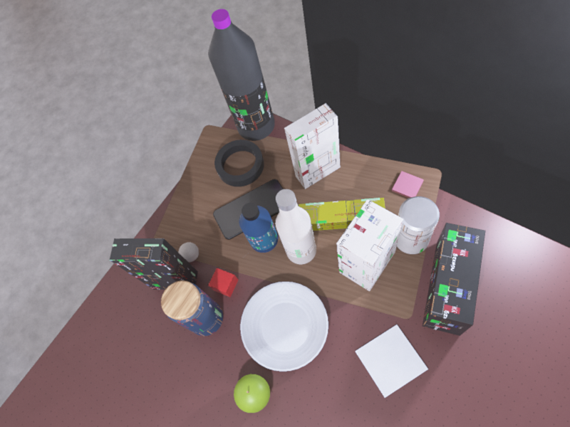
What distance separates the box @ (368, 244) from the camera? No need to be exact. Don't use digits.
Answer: seven hundred seventeen millimetres
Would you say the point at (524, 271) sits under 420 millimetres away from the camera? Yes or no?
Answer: no
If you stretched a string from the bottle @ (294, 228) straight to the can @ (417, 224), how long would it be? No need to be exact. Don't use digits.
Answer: two hundred six millimetres
